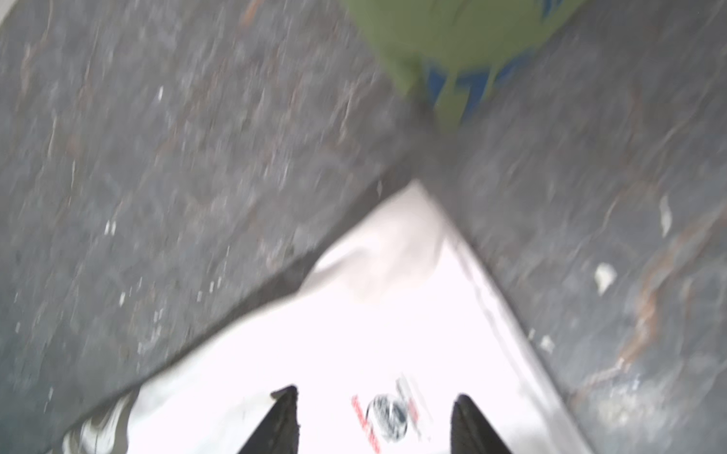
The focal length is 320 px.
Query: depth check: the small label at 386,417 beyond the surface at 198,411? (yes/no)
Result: No.
